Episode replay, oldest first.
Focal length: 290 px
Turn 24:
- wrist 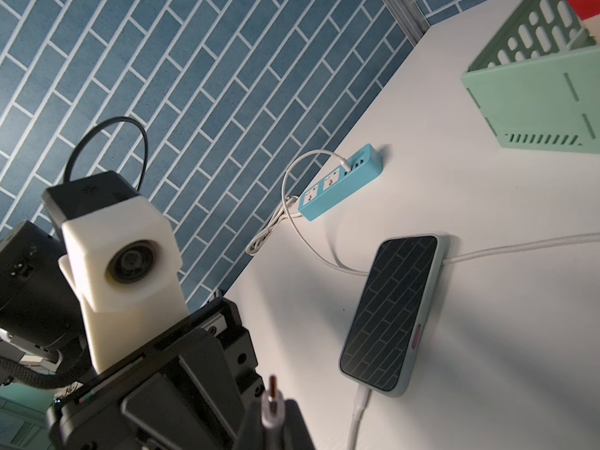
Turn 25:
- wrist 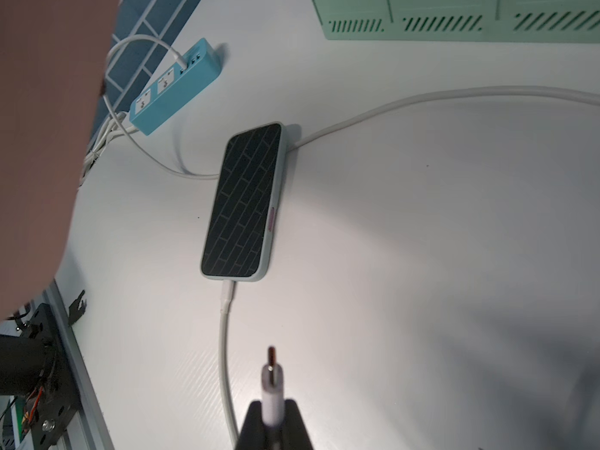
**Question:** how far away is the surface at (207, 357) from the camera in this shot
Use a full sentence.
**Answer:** Relative to the camera, the surface at (207, 357) sits at a depth of 236 millimeters.

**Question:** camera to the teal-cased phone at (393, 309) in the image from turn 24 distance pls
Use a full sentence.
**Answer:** The teal-cased phone at (393, 309) in the image from turn 24 is at a depth of 284 millimeters.

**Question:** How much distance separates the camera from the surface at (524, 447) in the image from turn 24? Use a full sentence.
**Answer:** The scene depth at the surface at (524, 447) in the image from turn 24 is 179 millimeters.

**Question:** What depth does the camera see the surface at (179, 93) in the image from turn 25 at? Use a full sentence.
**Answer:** Seen from the camera, the surface at (179, 93) in the image from turn 25 lies at a depth of 413 millimeters.

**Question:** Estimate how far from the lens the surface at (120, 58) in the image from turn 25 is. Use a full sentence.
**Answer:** The camera is separated from the surface at (120, 58) in the image from turn 25 by 529 millimeters.

